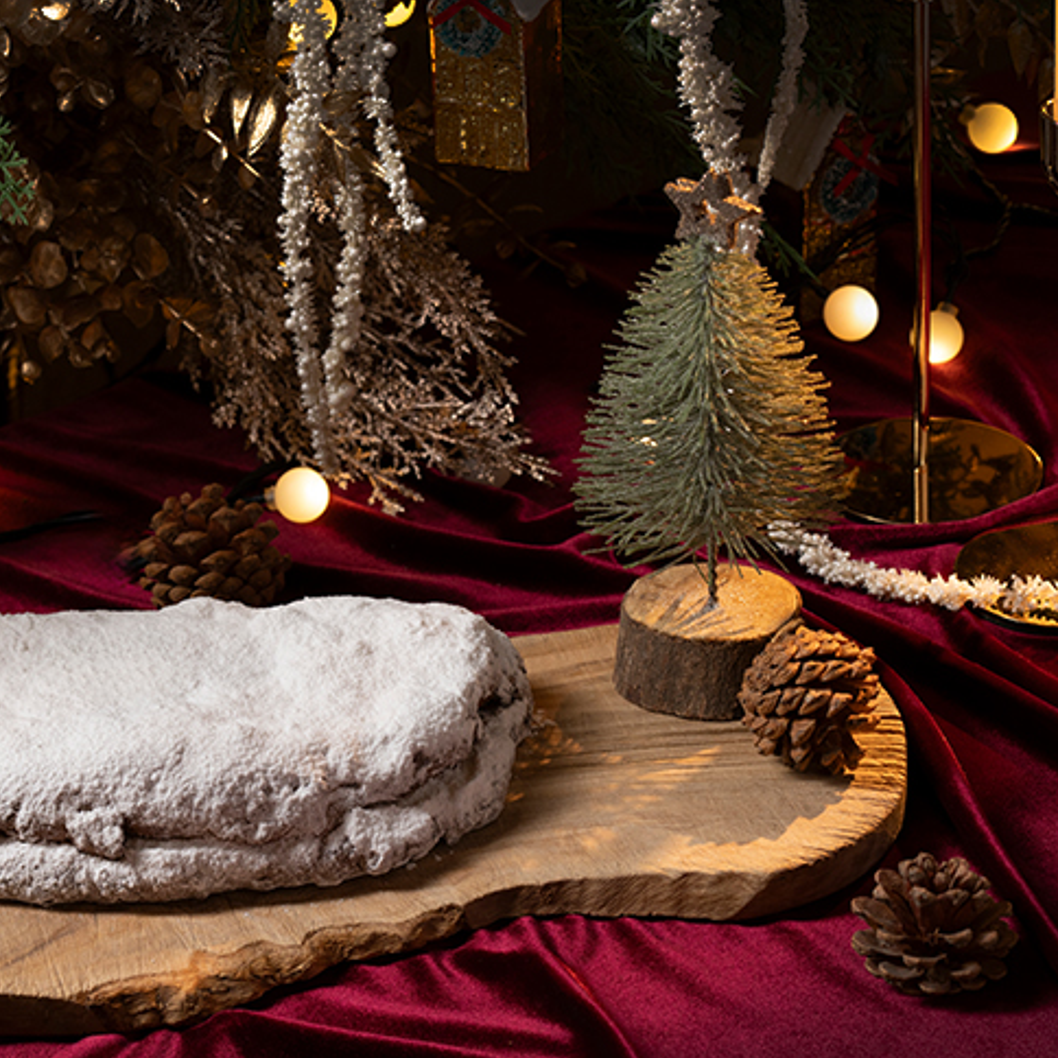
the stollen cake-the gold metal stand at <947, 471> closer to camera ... The stollen cake
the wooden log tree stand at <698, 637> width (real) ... 6 cm
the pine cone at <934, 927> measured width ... 5 cm
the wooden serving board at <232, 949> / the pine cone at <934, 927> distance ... 21 cm
